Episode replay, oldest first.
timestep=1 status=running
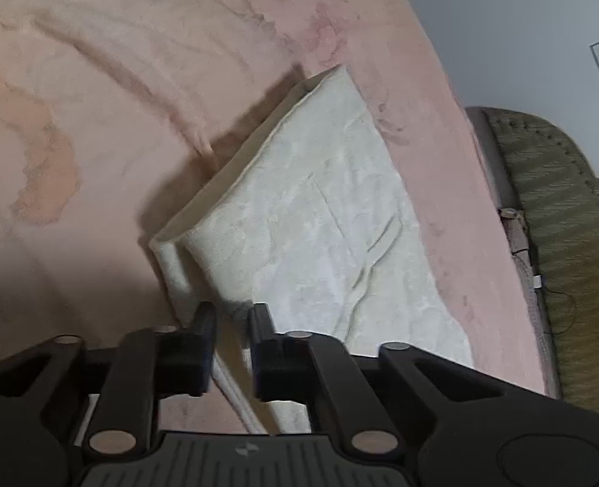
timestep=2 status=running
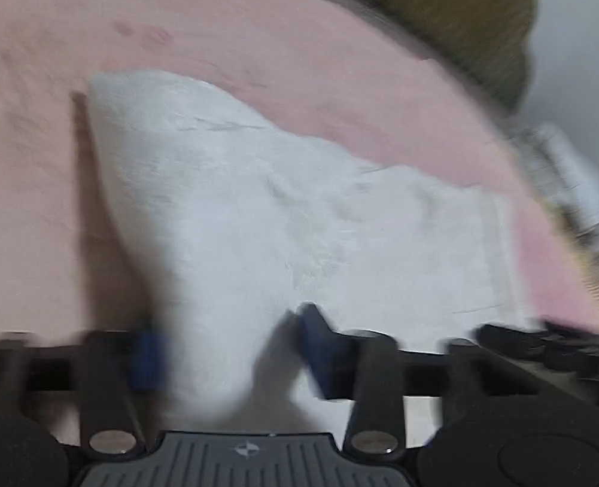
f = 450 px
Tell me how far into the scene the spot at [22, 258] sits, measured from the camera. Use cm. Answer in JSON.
{"answer_cm": 13}
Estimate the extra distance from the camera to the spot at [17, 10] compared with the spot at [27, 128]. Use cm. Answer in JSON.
{"answer_cm": 3}
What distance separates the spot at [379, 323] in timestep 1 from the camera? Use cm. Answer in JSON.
{"answer_cm": 25}
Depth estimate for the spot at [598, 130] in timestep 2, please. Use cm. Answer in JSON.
{"answer_cm": 174}
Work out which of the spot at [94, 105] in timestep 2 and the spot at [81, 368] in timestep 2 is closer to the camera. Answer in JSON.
{"answer": "spot at [81, 368] in timestep 2"}
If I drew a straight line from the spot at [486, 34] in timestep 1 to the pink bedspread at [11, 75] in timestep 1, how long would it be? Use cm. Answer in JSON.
{"answer_cm": 155}
